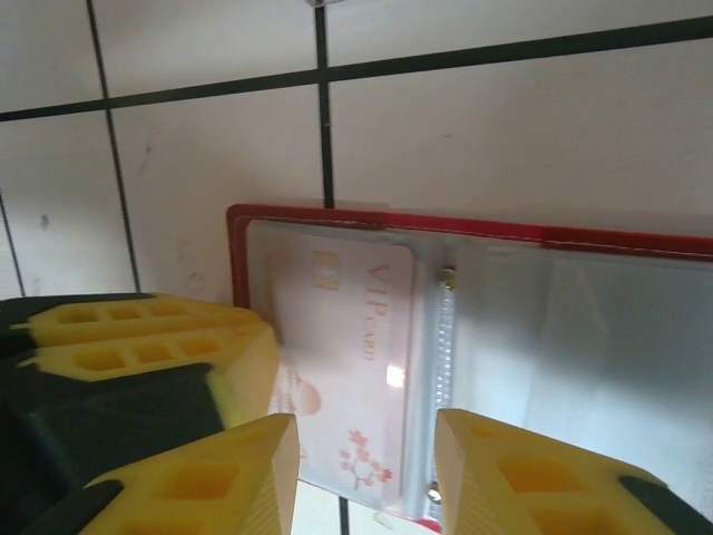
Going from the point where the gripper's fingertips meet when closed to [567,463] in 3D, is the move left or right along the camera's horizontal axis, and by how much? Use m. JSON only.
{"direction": "right", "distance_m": 0.030}

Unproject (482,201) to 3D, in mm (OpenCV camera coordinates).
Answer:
(33, -18, 114)

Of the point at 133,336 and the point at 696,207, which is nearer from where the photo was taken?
the point at 696,207

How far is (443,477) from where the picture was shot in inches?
3.35

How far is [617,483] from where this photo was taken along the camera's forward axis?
0.199ft

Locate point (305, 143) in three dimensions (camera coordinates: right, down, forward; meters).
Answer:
(-0.015, -0.039, 0.134)

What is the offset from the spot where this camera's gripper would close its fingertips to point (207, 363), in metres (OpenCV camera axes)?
(-0.038, -0.012, 0.014)

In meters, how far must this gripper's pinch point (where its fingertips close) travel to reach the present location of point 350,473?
0.07

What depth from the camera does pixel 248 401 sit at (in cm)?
11.8

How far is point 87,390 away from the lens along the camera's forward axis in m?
0.09

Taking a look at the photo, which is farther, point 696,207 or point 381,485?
point 381,485

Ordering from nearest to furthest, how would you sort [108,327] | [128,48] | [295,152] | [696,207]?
[696,207], [108,327], [295,152], [128,48]

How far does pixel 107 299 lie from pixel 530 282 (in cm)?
12.0

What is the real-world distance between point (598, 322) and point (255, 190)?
0.357ft

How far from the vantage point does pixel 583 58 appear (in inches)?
3.79

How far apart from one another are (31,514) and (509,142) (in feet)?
0.43

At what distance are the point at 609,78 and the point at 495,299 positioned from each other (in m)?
0.06

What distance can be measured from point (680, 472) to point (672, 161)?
0.07m

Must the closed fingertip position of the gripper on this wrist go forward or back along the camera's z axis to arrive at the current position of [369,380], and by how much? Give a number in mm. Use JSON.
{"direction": "forward", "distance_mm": 44}

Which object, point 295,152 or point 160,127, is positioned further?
point 160,127

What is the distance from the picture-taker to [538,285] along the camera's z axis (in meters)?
0.11

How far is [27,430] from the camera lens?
81mm

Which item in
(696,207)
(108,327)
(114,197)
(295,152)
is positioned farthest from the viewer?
(114,197)

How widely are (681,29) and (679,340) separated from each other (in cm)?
6.5

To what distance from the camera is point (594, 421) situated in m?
0.11

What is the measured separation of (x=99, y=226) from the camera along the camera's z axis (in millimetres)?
193

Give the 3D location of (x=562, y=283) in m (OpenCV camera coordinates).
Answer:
(0.049, 0.003, 0.104)
